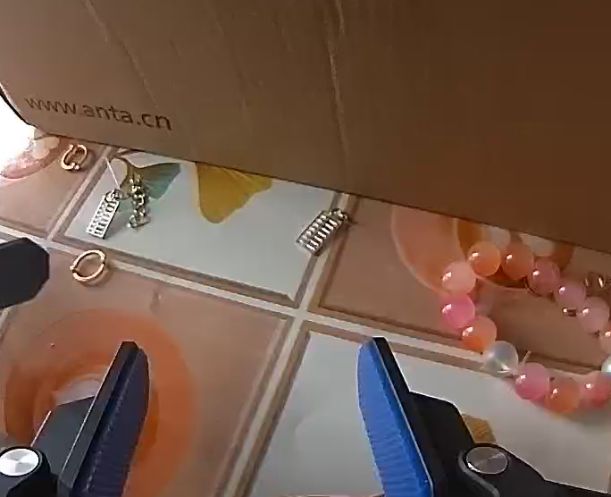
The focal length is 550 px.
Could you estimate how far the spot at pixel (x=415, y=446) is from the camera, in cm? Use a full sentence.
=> The estimated depth of the spot at pixel (x=415, y=446) from the camera is 8.4 centimetres.
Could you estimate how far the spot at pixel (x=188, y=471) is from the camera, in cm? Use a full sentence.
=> The estimated depth of the spot at pixel (x=188, y=471) from the camera is 12.2 centimetres.
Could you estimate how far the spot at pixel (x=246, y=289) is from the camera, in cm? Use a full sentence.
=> The estimated depth of the spot at pixel (x=246, y=289) from the camera is 14.7 centimetres.
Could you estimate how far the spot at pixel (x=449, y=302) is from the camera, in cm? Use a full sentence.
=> The estimated depth of the spot at pixel (x=449, y=302) from the camera is 13.1 centimetres.
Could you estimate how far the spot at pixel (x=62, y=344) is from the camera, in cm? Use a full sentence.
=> The estimated depth of the spot at pixel (x=62, y=344) from the camera is 14.4 centimetres.
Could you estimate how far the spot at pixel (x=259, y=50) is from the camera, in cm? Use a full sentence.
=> The estimated depth of the spot at pixel (x=259, y=50) from the camera is 11.7 centimetres.
